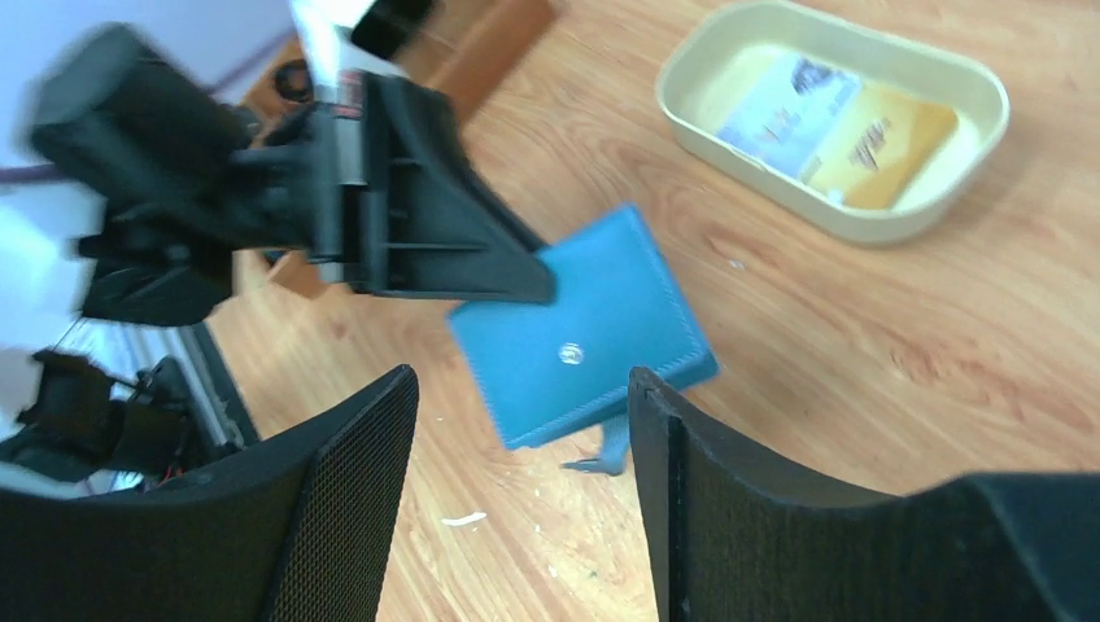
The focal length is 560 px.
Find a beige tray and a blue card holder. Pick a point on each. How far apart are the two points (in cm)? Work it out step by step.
Beige tray: pixel (754, 31), depth ≈ 38.9 cm
Blue card holder: pixel (555, 353), depth ≈ 24.5 cm
Offset across the image ≈ 25.7 cm
Depth offset = 38.9 - 24.5 = 14.4 cm
Distance = √(offset across the image² + depth offset²) = √(25.7² + 14.4²) = 29.5 cm
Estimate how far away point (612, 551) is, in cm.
32.0
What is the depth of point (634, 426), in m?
0.134
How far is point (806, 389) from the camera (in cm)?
30.6
